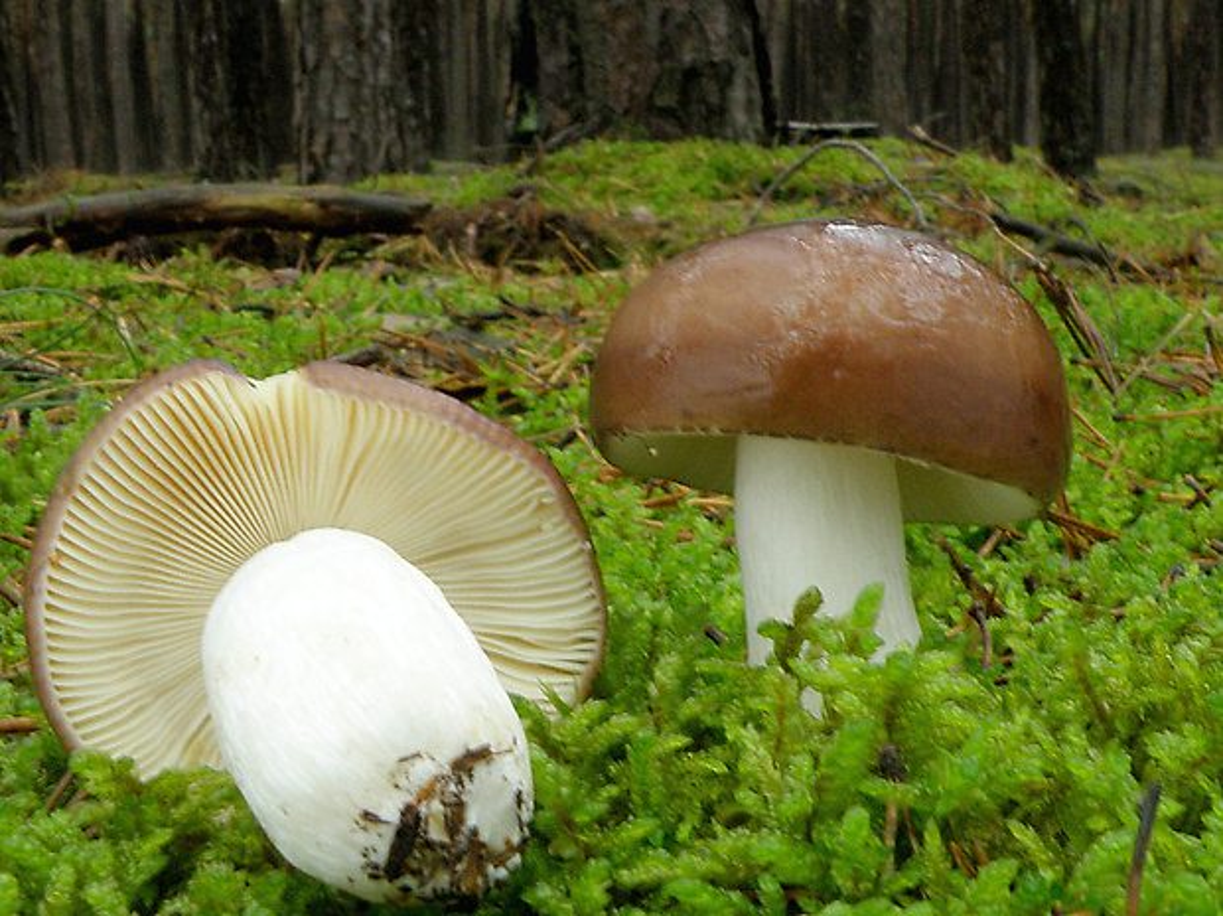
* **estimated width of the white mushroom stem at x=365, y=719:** 1.5 inches
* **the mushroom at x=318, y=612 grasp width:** 3.2 inches
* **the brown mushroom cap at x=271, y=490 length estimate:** 3.5 inches
